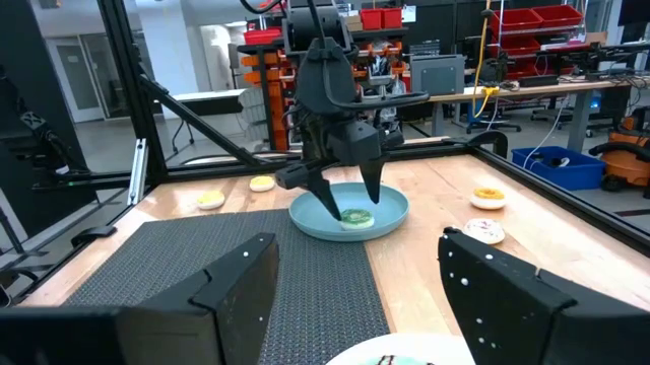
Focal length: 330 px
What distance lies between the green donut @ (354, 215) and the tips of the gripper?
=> 15.0 inches
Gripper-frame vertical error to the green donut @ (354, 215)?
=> down by 6.2 inches
